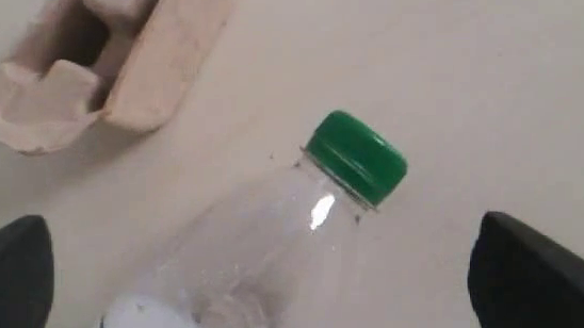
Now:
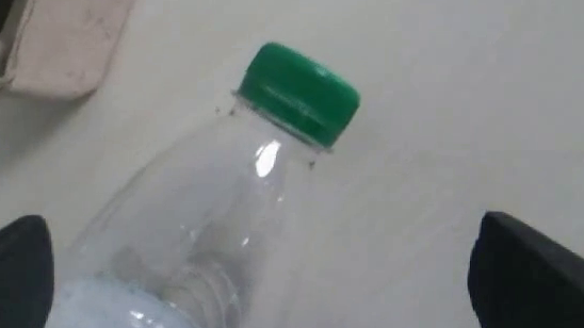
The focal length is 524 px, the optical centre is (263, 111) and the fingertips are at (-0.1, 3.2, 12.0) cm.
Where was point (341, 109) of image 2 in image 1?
[390, 174]
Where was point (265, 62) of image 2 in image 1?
[332, 126]
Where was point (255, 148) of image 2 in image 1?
[312, 199]
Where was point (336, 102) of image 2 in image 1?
[387, 168]
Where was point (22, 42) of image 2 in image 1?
[124, 80]
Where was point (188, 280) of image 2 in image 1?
[226, 309]
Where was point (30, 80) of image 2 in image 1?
[121, 113]
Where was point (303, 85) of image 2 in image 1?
[361, 150]
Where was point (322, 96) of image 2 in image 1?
[376, 161]
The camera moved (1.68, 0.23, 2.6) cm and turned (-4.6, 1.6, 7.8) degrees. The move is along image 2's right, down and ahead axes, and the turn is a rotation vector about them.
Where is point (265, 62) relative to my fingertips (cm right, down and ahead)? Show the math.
Match in image 1: (332, 126)
Lens distortion: small
Corrected for the turn = (332, 126) rotated by (4.6, -1.6, -7.8) degrees = (316, 76)
Disparity in x = 316 − 265 = 51 px
Pixels from centre = 316 − 263 = 53 px
Depth = (focal length × move right − pixels from centre × move ahead) / disparity = (524 × 1.68 − 53 × 2.6) / 51 = (880.32 − 137.8) / 51 = 742.52 / 51 = 14.6 cm
Right of the camera = (x − centre x) × depth / focal length = (265 − 263) × 14.6 / 524 = 0.1 cm
Down from the camera = (y − centre y) × depth / focal length = (62 − 111) × 14.6 / 524 = -1.4 cm
From the fingertips = (right, down, depth) − fingertips = (0.1, -1.4, 14.6) − (-0.1, 3.2, 12.0) = (0.2, -4.6, 2.6) cm
If I closed now, would that point be between the fingertips? no
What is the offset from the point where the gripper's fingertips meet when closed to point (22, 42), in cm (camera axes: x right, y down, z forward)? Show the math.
Match in image 1: (124, 80)
Lens distortion: small
Corrected for the turn = (124, 80) rotated by (4.6, -1.6, -7.8) degrees = (101, 58)
Disparity in x = 101 − 22 = 79 px
Pixels from centre = 101 − 263 = -162 px
Depth = (focal length × move right − pixels from centre × move ahead) / disparity = (524 × 1.68 − (-162) × 2.6) / 79 = (880.32 − (-421.2)) / 79 = 1301.52 / 79 = 16.5 cm
Right of the camera = (x − centre x) × depth / focal length = (22 − 263) × 16.5 / 524 = -7.6 cm
Down from the camera = (y − centre y) × depth / focal length = (42 − 111) × 16.5 / 524 = -2.2 cm
From the fingertips = (right, down, depth) − fingertips = (-7.6, -2.2, 16.5) − (-0.1, 3.2, 12.0) = (-7.5, -5.4, 4.5) cm
If I closed now, would that point be between the fingertips? no
